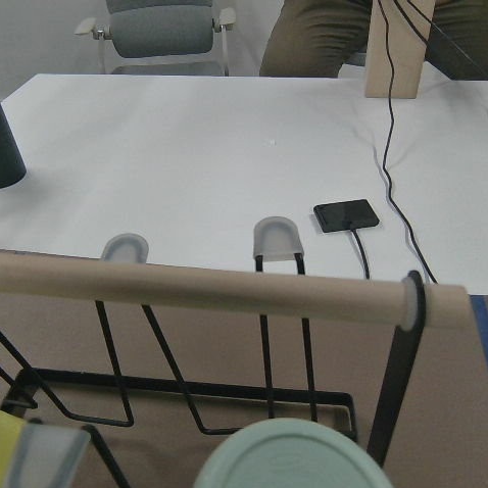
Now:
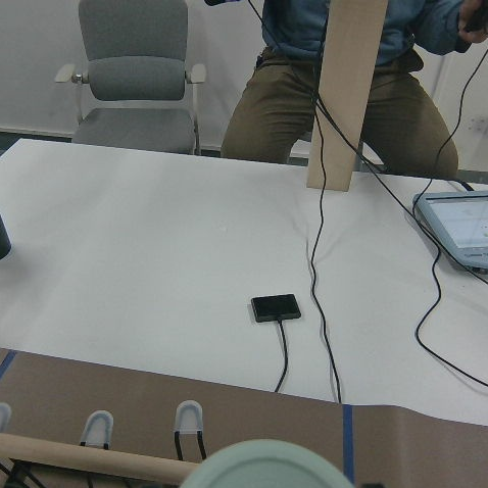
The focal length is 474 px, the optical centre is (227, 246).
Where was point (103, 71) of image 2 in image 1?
[126, 24]
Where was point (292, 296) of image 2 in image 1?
[365, 201]
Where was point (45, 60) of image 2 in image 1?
[65, 24]
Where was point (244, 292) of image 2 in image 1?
[304, 203]
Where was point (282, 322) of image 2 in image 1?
[356, 230]
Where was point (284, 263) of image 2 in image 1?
[349, 171]
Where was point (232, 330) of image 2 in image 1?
hidden
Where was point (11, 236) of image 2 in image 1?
[27, 161]
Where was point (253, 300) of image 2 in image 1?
[317, 208]
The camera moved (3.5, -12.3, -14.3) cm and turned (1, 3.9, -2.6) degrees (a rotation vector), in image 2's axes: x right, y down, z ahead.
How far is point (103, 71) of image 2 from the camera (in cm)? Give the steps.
Match in image 1: (126, 24)
Lens distortion: small
Corrected for the turn = (126, 24) rotated by (-1, -3.9, 2.6) degrees = (103, 25)
Disparity in y = 25 − 71 = -46 px
Pixels from centre = 25 − 246 = -221 px
Depth = (focal length × move down − pixels from centre × move ahead) / disparity = (474 × (-12.3) − (-221) × (-14.3)) / (-46) = (-5830.2 − 3160.3) / (-46) = -8990.5 / (-46) = 195.4 cm
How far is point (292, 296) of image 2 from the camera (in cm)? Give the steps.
Match in image 1: (365, 201)
Lens distortion: small
Corrected for the turn = (365, 201) rotated by (-1, -3.9, 2.6) degrees = (332, 216)
Disparity in y = 216 − 296 = -80 px
Pixels from centre = 216 − 246 = -30 px
Depth = (focal length × move down − pixels from centre × move ahead) / disparity = (474 × (-12.3) − (-30) × (-14.3)) / (-80) = (-5830.2 − 429) / (-80) = -6259.2 / (-80) = 78.2 cm
